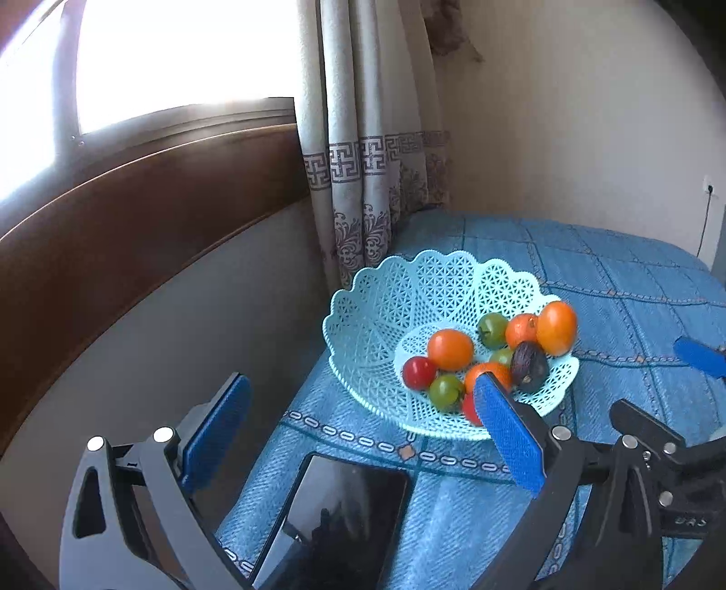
1. How far does the camera sit from the black phone at (x=336, y=513)?
14.2 centimeters.
2. I'd like the distance from the camera to the light blue lattice basket at (x=390, y=308).
28.9 centimeters.
3. Need to know the nearer one: the spot at (x=148, y=467) or the curtain at (x=371, y=150).
The spot at (x=148, y=467).
4. How far into the scene is the spot at (x=268, y=81), counting from the camera?
37.6 centimeters.
5. Compute the depth of the large orange fruit at (x=556, y=327) in camera coordinates.
17.1 centimeters.
6. What's the as-the-crow-flies distance from the spot at (x=148, y=467) to the light blue lattice basket at (x=390, y=308)?
25.9 centimeters.
7. Which is further off, the spot at (x=215, y=201) or the dark avocado-like fruit at (x=528, y=366)?
The spot at (x=215, y=201).
